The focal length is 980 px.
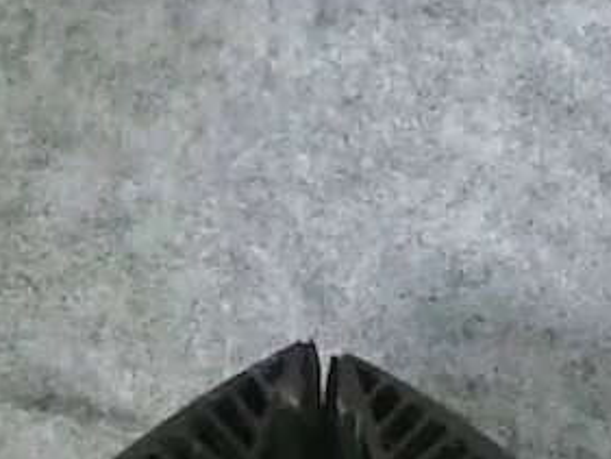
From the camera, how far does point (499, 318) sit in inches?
6.16

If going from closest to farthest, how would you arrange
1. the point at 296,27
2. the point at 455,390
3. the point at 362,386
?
the point at 362,386
the point at 455,390
the point at 296,27

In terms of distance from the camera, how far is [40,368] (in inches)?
6.55

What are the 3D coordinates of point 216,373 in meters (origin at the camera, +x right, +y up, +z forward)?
(-0.014, -0.023, 0.162)

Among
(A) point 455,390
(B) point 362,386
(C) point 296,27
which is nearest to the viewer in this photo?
(B) point 362,386

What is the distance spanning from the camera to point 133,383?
163mm

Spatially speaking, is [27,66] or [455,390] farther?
[27,66]

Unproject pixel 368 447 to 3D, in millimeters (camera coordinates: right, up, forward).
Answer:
(7, -24, 110)

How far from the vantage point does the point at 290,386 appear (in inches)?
4.73

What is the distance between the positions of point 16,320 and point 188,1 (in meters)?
0.064

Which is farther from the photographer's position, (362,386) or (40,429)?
(40,429)

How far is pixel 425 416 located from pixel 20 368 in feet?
0.266

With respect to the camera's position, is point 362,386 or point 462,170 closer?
point 362,386

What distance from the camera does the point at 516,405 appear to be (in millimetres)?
152

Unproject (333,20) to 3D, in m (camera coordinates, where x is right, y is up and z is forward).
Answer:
(0.005, 0.037, 0.176)

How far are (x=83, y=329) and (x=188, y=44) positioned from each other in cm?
5.3

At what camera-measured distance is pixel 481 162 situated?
16.5 cm

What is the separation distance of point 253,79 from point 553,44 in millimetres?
53

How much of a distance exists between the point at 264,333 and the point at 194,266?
0.017 metres

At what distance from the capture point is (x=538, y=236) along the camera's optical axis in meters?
0.159

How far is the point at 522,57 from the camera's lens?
0.551 feet

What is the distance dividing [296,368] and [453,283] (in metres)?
0.044

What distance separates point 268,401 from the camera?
0.118 m
